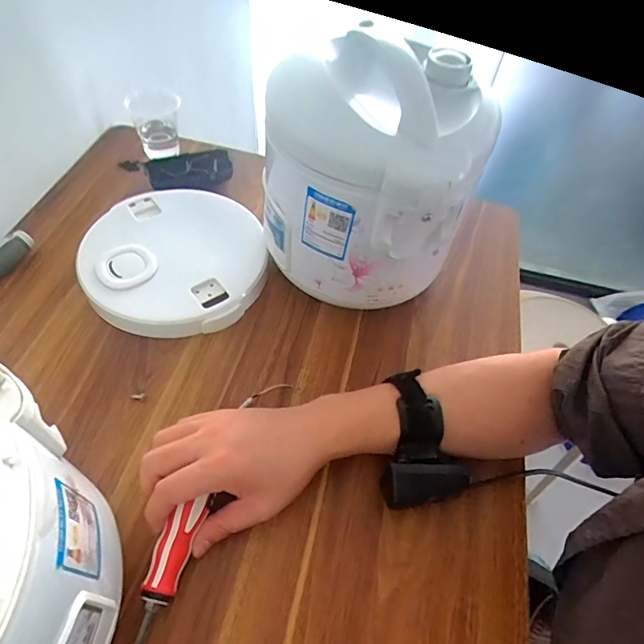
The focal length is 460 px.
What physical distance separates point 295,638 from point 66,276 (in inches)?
16.76

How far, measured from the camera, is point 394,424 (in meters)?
0.372

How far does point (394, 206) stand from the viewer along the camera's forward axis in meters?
0.358

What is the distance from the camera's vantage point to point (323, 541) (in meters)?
0.371

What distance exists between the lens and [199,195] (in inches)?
22.44

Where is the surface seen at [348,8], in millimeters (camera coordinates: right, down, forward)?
(27, -320, 466)

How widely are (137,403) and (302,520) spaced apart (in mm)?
188

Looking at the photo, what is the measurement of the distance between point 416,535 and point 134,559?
0.224 meters

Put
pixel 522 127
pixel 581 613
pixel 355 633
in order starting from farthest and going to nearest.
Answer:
pixel 522 127, pixel 355 633, pixel 581 613

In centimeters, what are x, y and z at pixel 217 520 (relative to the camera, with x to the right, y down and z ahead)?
(-8.0, 15.2, 35.0)

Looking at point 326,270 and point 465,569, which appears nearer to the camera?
point 465,569

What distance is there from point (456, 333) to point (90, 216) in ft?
1.530

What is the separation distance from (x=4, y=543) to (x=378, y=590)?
0.268 meters

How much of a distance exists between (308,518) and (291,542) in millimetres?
23

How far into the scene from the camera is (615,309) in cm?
152.6

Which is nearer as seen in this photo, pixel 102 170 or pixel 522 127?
pixel 102 170

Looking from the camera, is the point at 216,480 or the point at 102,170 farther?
the point at 102,170

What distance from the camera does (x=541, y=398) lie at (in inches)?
15.21

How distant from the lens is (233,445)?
1.099 ft

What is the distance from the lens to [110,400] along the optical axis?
43.2 centimetres

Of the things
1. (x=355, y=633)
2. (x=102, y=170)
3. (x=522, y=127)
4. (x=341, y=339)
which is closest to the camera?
(x=355, y=633)

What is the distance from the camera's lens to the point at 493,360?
0.416 meters

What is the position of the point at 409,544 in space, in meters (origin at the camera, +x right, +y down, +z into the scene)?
(0.072, 0.183, 0.375)
